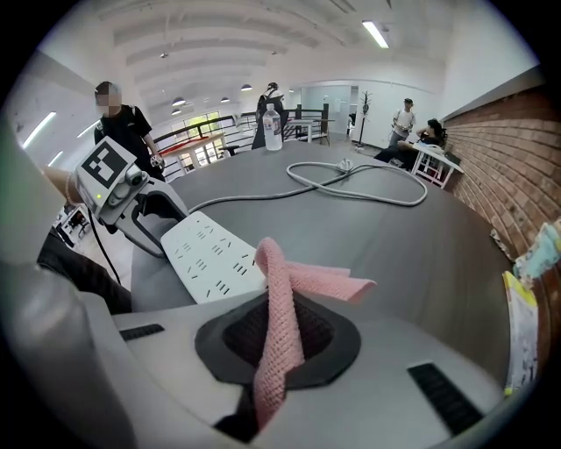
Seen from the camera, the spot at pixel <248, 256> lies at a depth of 14.3cm.
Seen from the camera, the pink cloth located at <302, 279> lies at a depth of 11.1cm.
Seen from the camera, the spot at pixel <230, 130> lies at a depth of 257.9cm.
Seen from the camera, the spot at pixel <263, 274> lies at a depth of 12.7cm.
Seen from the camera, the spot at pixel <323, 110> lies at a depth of 405.1cm.
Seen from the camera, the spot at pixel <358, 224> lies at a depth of 20.8cm.
